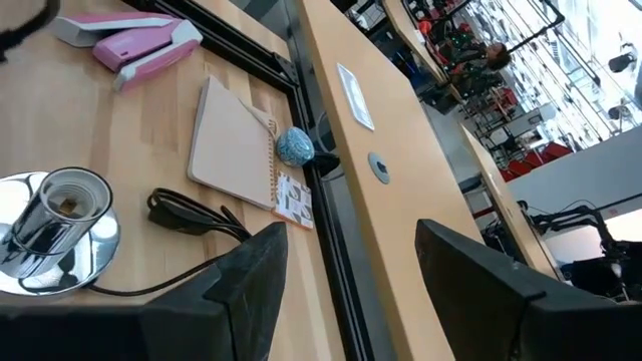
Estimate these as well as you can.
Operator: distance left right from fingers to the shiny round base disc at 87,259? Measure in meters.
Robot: Around 0.19 m to the left.
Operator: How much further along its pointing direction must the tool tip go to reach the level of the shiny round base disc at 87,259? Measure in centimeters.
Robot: Approx. 12 cm.
